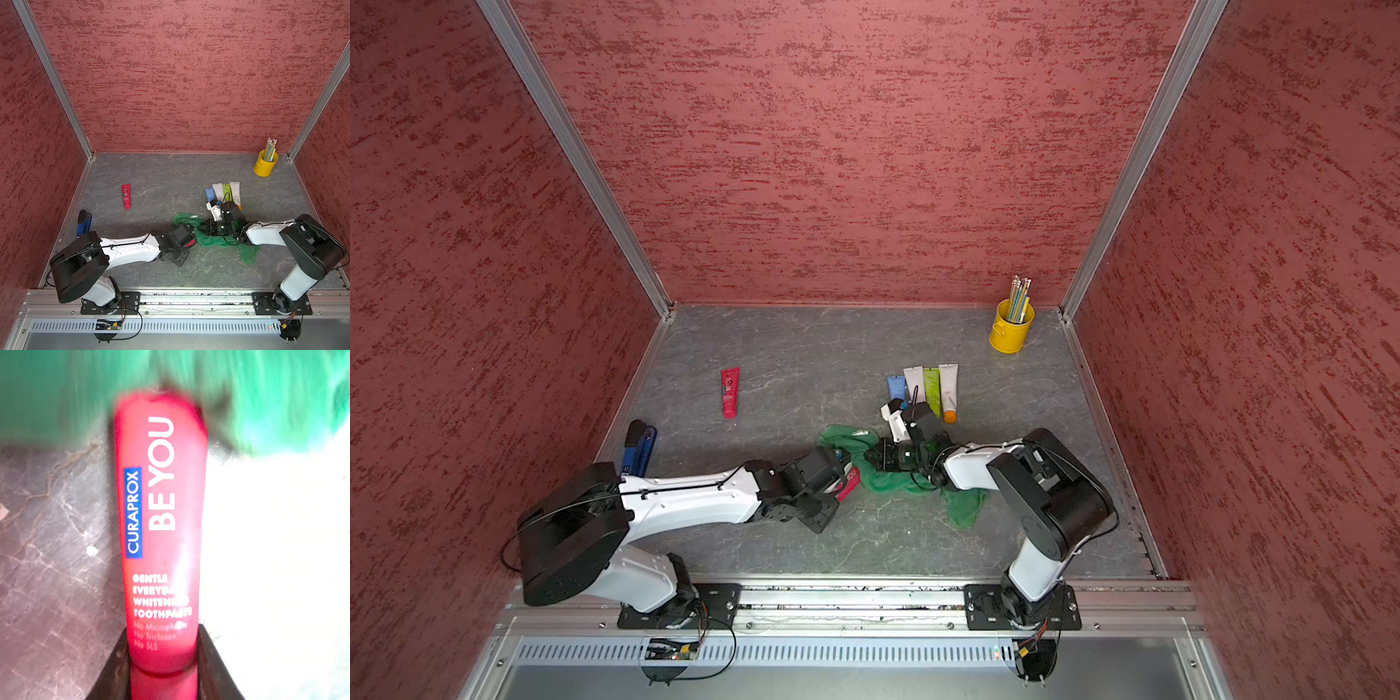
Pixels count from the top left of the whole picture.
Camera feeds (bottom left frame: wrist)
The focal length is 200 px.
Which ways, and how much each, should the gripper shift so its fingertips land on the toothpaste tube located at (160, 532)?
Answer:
0.001 meters left, 0.053 meters up and 0.001 meters forward to get there.
